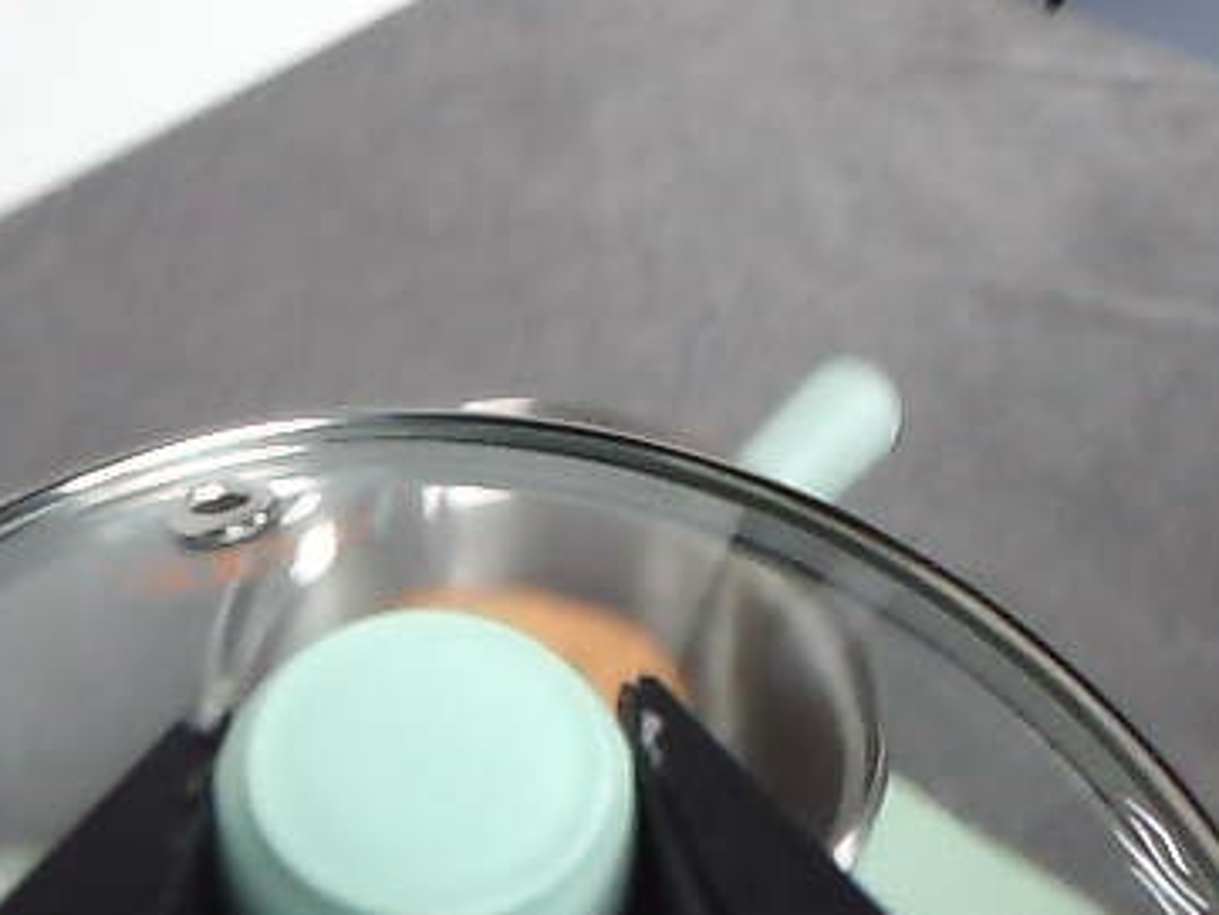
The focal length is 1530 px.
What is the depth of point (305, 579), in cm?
18.4
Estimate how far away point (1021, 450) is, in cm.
61.6
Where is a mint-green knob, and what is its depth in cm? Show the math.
Location: (427, 778)
Opposite edges: (221, 845), (629, 845)
Size in the image = 629 − 221 = 408 px
True size ≈ 2.8 cm
Depth = focal length × true size / size in the image = 1530 × 2.8 / 408 = 10.5 cm
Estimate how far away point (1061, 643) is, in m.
0.542
